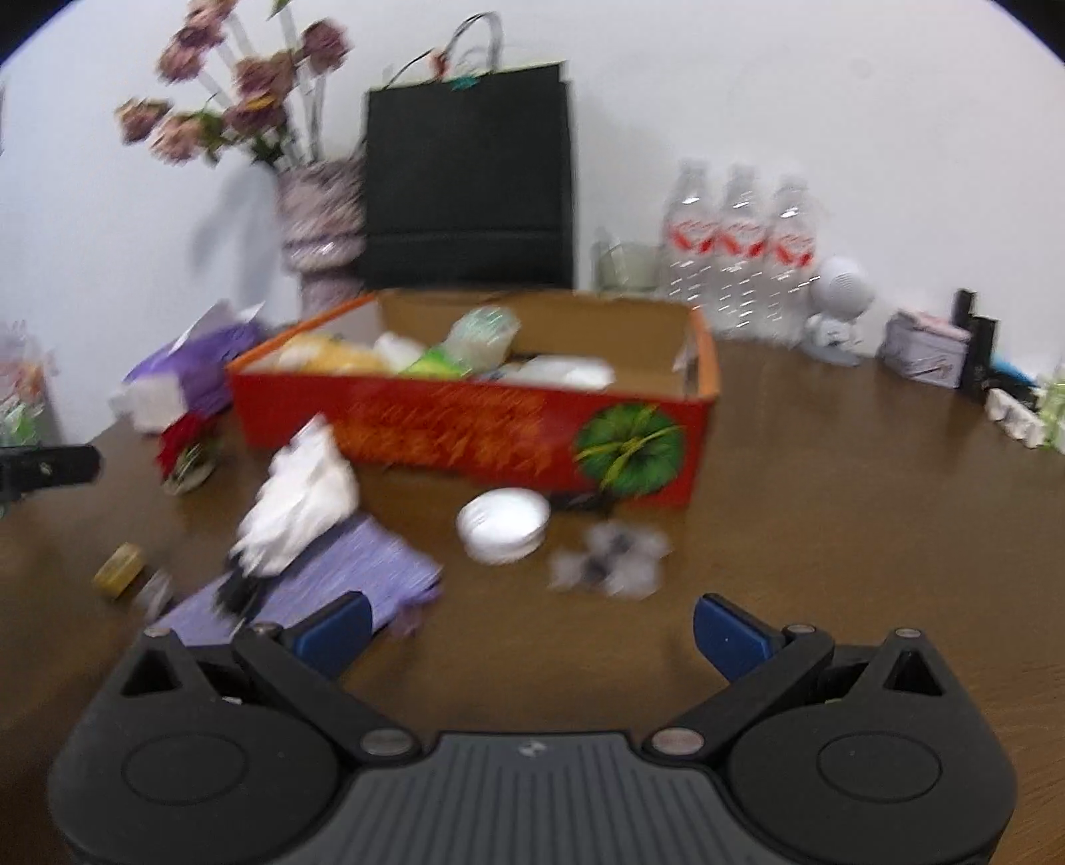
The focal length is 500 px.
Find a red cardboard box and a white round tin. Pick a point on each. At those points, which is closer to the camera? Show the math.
Red cardboard box: at (466, 440), depth ≈ 27.7 cm
White round tin: at (504, 523), depth ≈ 24.1 cm
Compare the depths: 24.1 < 27.7
Closer to the camera: white round tin
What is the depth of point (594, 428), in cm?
25.2
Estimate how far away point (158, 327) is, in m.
0.80
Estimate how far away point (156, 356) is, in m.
0.36
